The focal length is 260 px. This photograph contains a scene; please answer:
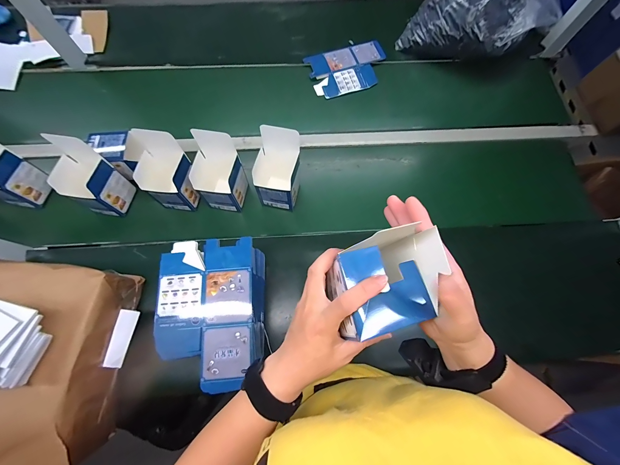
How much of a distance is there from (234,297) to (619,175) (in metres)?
1.424

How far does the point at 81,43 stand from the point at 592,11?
1.400 m

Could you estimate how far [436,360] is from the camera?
30.1 cm

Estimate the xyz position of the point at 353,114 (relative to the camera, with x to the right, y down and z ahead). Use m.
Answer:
(0.127, -0.347, 0.767)

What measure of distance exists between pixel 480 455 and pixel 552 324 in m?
0.946

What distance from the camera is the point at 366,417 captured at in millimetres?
223

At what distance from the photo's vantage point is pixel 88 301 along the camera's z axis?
45.1 cm

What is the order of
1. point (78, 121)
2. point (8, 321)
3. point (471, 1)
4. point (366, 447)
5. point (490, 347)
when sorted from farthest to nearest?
point (78, 121), point (471, 1), point (8, 321), point (490, 347), point (366, 447)

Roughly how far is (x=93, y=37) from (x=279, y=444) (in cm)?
111.1

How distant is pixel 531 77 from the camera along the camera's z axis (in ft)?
2.519

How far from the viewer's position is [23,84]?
2.355 ft

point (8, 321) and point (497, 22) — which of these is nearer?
point (8, 321)

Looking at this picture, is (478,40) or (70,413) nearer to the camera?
(70,413)

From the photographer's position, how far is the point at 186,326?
421 mm

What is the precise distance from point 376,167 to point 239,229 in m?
0.398

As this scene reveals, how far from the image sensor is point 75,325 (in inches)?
17.53

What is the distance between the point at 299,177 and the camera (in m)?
0.677

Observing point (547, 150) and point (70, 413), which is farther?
point (547, 150)

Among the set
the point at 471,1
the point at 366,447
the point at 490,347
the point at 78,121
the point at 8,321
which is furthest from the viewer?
the point at 78,121

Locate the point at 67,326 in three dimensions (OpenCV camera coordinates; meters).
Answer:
(-0.414, 0.160, 0.446)

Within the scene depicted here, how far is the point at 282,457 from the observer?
0.195 meters

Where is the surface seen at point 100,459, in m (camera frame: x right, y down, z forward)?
(-0.792, 0.856, 0.986)

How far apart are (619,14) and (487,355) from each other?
2.173 m
